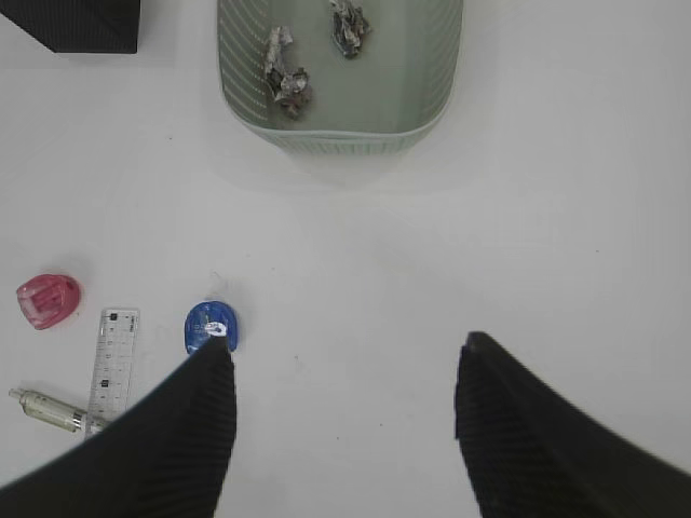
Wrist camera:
**Question:** Find the gripper displacement, left-right and up-down in the camera view, that aligns it with the ruler at column 112, row 363.
a. right by 0.172 m, down by 0.183 m
b. left by 0.172 m, up by 0.183 m
c. right by 0.172 m, up by 0.183 m
d. left by 0.172 m, down by 0.183 m
**Answer:** d

**Question:** What's the spacing between the jaw tips and the blue sharpener at column 207, row 326?
a. 1.254 m
b. 0.294 m
c. 0.607 m
d. 2.593 m
**Answer:** b

**Question:** How far ahead of your fingertips is the ruler at column 112, row 363, counting only the way the gripper faces?
a. 0.238 m
b. 0.028 m
c. 0.116 m
d. 0.057 m
**Answer:** a

